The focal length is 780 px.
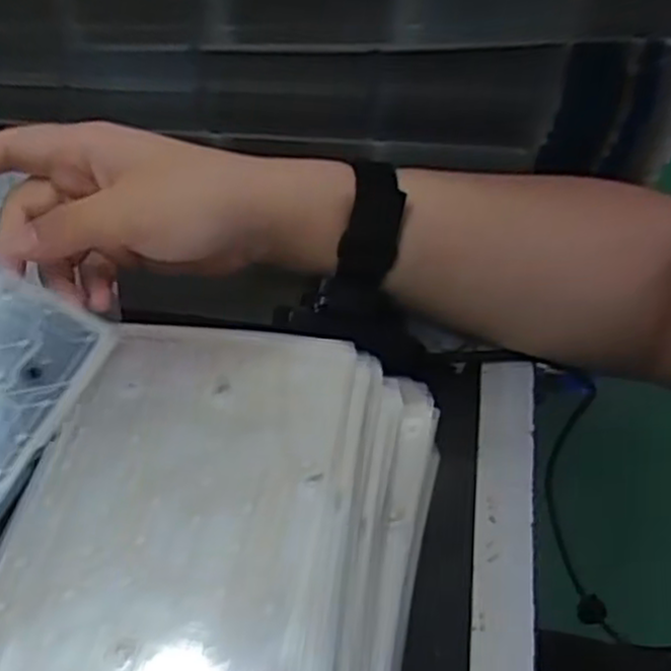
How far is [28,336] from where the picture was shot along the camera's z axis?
0.340 metres

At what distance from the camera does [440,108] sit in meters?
0.480

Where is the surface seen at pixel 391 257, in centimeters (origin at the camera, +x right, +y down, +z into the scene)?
(2.5, -3.6, 39.1)

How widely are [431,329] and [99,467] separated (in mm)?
200

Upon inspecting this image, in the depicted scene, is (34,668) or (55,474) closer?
(34,668)

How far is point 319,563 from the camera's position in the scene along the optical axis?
0.299m

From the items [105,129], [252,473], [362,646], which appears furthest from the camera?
[105,129]

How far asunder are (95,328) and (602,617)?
495 mm

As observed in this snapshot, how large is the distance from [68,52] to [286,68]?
130mm

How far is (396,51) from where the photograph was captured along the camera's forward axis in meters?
0.459

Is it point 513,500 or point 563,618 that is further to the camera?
point 563,618

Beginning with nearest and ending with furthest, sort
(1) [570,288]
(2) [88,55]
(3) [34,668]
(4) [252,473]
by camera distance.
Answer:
(3) [34,668], (4) [252,473], (1) [570,288], (2) [88,55]

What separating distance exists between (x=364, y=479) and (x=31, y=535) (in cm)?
14.1

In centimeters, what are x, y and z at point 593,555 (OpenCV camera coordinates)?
(20.7, 18.2, 65.9)

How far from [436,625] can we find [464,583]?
0.025m

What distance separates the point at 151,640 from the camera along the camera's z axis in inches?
10.58

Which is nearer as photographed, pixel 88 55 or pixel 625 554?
pixel 88 55

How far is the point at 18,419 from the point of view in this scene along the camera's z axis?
324mm

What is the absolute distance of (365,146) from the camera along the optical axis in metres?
0.501

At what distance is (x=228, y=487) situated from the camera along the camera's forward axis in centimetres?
31.9

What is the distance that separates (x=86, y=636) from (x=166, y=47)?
1.108 ft

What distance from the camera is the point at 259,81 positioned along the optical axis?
1.562 ft

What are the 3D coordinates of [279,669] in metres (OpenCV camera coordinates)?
(-0.020, 0.118, 0.265)
